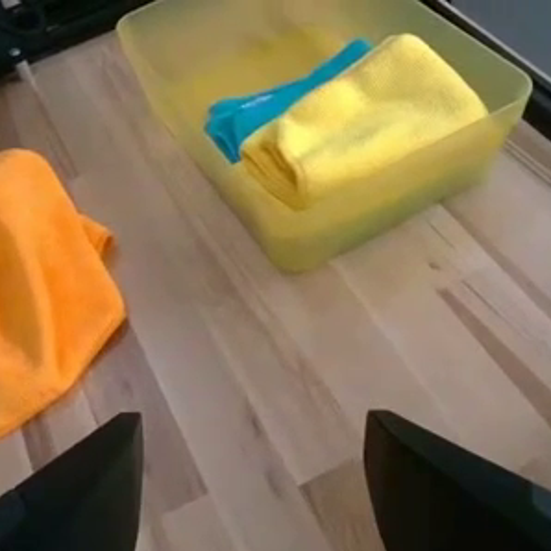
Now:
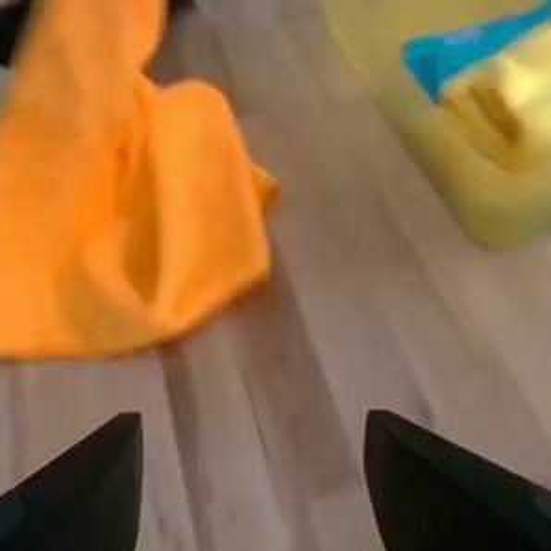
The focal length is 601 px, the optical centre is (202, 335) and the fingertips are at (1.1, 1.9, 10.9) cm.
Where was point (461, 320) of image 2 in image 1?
[276, 338]
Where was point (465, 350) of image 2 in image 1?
[282, 364]
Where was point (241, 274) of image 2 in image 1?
[107, 321]
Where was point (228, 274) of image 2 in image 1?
[96, 323]
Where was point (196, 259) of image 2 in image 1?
[61, 315]
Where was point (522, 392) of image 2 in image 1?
[330, 393]
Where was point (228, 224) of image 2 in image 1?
[80, 278]
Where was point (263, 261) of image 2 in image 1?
[120, 306]
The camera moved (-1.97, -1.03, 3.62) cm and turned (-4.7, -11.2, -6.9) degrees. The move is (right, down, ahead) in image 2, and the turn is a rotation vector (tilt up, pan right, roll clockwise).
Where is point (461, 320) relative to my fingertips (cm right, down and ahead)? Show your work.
In image 1: (276, 338)
Lens distortion: small
Corrected for the turn = (276, 338) rotated by (4.7, 11.2, 6.9) degrees = (402, 304)
Disparity in x = 402 - 461 = -59 px
Pixels from centre = 402 - 202 = 200 px
Depth = (focal length × move right - pixels from centre × move ahead) / disparity = (601 × (-1.97) - 200 × 3.62) / (-59) = (-1183.97 - 724) / (-59) = -1907.97 / (-59) = 32.3 cm
Right of the camera = (x - centre x) × depth / focal length = (461 - 202) × 32.3 / 601 = 13.9 cm
Down from the camera = (y - centre y) × depth / focal length = (320 - 335) × 32.3 / 601 = -0.8 cm
From the fingertips = (right, down, depth) - fingertips = (13.9, -0.8, 32.3) - (1.1, 1.9, 10.9) = (12.8, -2.7, 21.4) cm
Would closing now pinch that exact spot? no
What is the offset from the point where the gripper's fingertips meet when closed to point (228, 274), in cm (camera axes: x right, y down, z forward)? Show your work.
In image 1: (96, 323)
Lens distortion: small
Corrected for the turn = (96, 323) rotated by (4.7, 11.2, 6.9) degrees = (219, 268)
Disparity in x = 219 - 228 = -9 px, too small to triangulate
Depth by eye ≈ 35.6 cm
Right of the camera = (x - centre x) × depth / focal length = (228 - 202) × 35.6 / 601 = 1.5 cm
Down from the camera = (y - centre y) × depth / focal length = (274 - 335) × 35.6 / 601 = -3.6 cm
From the fingertips = (right, down, depth) - fingertips = (1.5, -3.6, 35.6) - (1.1, 1.9, 10.9) = (0.4, -5.5, 24.7) cm
Would closing now pinch that exact spot? no
